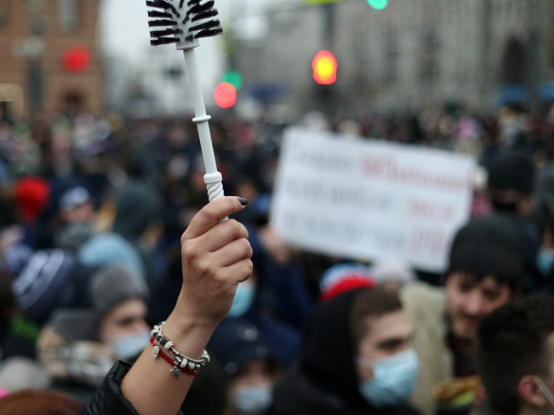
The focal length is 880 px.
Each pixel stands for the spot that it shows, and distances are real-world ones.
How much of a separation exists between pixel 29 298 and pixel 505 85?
32.1 metres

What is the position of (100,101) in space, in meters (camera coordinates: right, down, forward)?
(-11.08, -6.67, 54.71)

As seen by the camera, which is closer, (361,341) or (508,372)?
(508,372)

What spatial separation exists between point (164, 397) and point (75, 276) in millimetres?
2719

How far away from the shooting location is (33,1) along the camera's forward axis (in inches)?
1563

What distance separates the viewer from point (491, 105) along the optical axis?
36.6 meters

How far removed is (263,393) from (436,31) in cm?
3112

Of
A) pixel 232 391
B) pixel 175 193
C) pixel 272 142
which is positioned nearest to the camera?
pixel 232 391

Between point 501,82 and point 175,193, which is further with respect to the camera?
point 501,82

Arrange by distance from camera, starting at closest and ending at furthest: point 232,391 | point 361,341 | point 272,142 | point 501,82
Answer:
1. point 361,341
2. point 232,391
3. point 272,142
4. point 501,82

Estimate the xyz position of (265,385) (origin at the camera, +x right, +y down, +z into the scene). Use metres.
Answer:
(-0.05, 0.85, 4.17)

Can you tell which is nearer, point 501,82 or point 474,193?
point 474,193

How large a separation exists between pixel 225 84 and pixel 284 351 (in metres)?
21.5

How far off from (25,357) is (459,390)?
2.15m

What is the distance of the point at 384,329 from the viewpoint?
331 centimetres

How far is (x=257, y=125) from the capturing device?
3297cm

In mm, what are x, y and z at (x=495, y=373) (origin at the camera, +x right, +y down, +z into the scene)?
(652, 499, 2656)

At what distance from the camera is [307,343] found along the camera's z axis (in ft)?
11.1

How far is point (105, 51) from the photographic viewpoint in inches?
2428

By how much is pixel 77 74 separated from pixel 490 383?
53098 mm

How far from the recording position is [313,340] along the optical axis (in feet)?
10.9

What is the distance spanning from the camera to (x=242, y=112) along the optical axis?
191 feet

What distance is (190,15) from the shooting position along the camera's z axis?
5.54 ft
